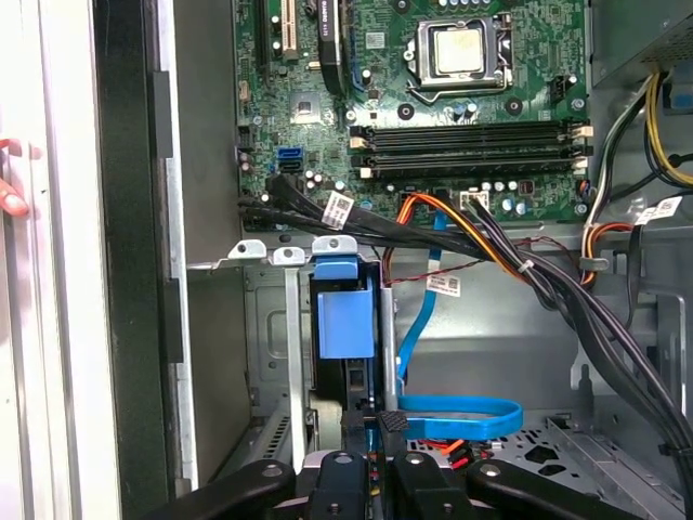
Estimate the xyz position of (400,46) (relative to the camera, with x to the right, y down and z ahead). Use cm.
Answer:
(3.9, -15.6, 30.2)

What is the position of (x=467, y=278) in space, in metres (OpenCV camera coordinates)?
(0.092, 0.009, 0.322)

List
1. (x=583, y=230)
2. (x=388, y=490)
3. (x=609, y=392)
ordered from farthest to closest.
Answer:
(x=583, y=230), (x=609, y=392), (x=388, y=490)

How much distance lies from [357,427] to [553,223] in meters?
0.221

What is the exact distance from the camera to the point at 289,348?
17.2cm

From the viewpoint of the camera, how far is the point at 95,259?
0.337 metres

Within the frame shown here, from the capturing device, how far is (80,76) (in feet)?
1.101

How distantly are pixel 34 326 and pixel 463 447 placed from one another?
0.343 m

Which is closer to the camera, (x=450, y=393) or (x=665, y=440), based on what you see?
(x=665, y=440)

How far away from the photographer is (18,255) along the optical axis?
1.119 feet

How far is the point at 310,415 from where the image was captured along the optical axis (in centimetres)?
17.6

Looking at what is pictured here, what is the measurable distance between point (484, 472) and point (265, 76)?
0.290 m

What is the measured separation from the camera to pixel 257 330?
0.325 meters

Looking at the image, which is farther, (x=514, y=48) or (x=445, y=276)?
(x=514, y=48)

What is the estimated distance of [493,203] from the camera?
0.974ft

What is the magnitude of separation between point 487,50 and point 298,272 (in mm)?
227

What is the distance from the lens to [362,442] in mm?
168

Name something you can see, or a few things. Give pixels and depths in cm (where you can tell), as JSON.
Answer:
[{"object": "disk", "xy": [335, 325], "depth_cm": 16.8}, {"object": "looped blue data cable", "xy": [459, 428]}]
